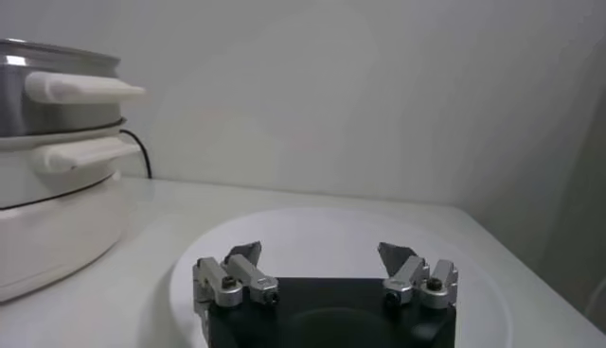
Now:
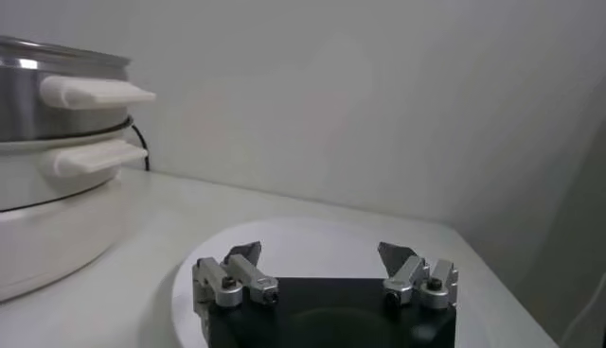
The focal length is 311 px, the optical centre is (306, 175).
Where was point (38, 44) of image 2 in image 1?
[21, 41]
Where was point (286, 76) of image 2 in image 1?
[278, 70]
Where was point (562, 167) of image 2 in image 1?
[569, 138]
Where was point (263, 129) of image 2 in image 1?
[260, 125]
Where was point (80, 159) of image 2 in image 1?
[70, 153]
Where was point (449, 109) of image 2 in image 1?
[445, 88]
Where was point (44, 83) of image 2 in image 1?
[29, 78]
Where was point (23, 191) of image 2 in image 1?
[16, 189]
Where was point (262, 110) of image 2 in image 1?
[258, 106]
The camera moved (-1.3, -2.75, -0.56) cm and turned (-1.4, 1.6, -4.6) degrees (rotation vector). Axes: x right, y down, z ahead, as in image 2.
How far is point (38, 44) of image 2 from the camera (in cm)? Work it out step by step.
Match in image 1: (21, 41)
Lens distortion: small
Corrected for the turn = (21, 41) rotated by (1.4, -1.6, 4.6) degrees = (14, 4)
Shift in y = 4 - 44 = -40 px
Pixels from centre = 4 - 175 = -171 px
Depth = (focal length * move down - pixels from centre * move ahead) / shift = (311 * (-2.75) - (-171) * (-0.56)) / (-40) = (-855.25 - 95.76) / (-40) = -951.01 / (-40) = 23.8 cm
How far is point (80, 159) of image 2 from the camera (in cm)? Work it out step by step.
Match in image 1: (70, 153)
Lens distortion: small
Corrected for the turn = (70, 153) rotated by (1.4, -1.6, 4.6) degrees = (58, 125)
Shift in y = 125 - 159 = -34 px
Pixels from centre = 125 - 175 = -50 px
Depth = (focal length * move down - pixels from centre * move ahead) / shift = (311 * (-2.75) - (-50) * (-0.56)) / (-34) = (-855.25 - 28) / (-34) = -883.25 / (-34) = 26.0 cm
